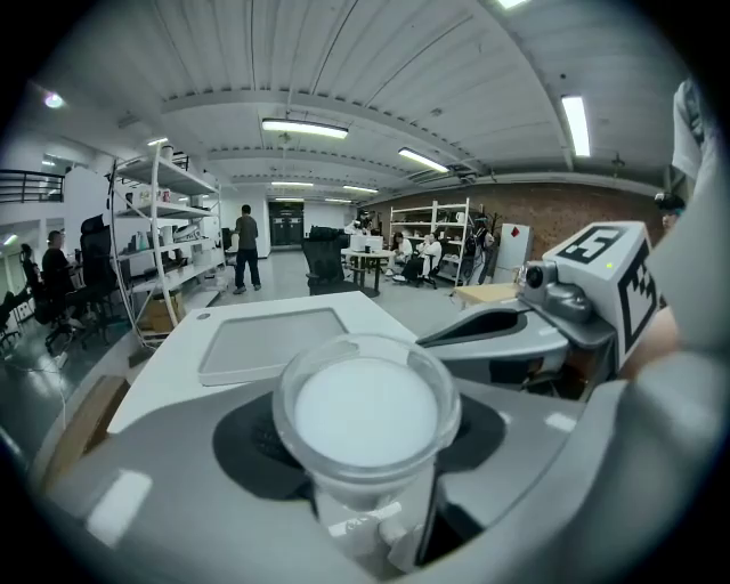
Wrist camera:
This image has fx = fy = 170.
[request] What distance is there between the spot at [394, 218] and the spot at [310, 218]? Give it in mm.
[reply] roughly 3031 mm
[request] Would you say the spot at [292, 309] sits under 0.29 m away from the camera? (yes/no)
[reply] no
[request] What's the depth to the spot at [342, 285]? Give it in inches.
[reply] Its depth is about 74.3 in.
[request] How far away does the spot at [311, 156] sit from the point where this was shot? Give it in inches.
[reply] Roughly 119.6 in from the viewpoint.
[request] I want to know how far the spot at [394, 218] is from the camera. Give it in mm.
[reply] It's roughly 5560 mm from the lens.
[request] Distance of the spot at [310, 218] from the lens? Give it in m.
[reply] Approximately 5.950 m.
